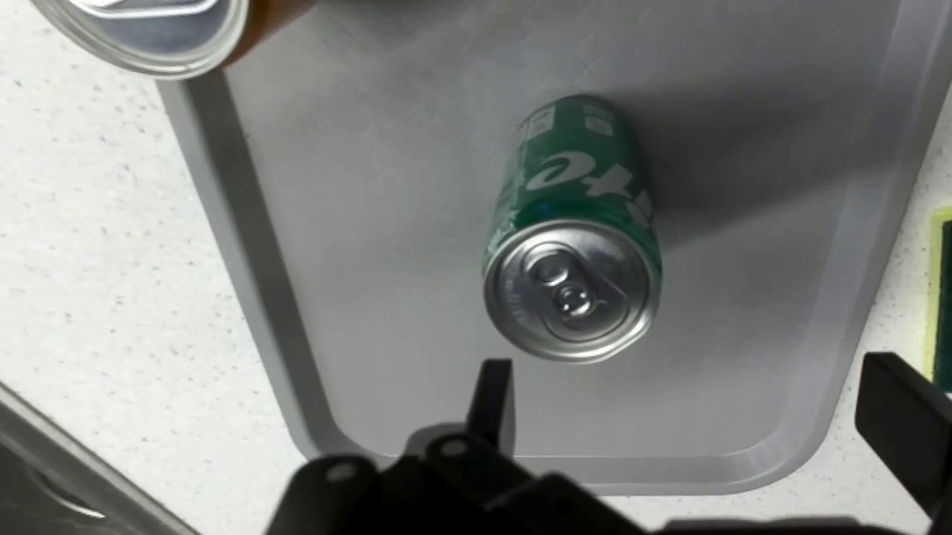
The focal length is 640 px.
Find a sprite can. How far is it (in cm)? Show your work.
Pixel: (582, 193)
Edge pixels: (494, 229), (654, 229)
Size in pixels = 654 - 494 = 160 px
Physical size ~ 4.9 cm
Depth = focal length * physical size / size in pixels = 640 * 4.9 / 160 = 19.6 cm
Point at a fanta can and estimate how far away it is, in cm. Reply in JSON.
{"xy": [173, 35], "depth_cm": 15.2}
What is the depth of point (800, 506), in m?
0.436
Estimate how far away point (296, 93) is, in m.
0.264
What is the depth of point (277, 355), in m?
0.329
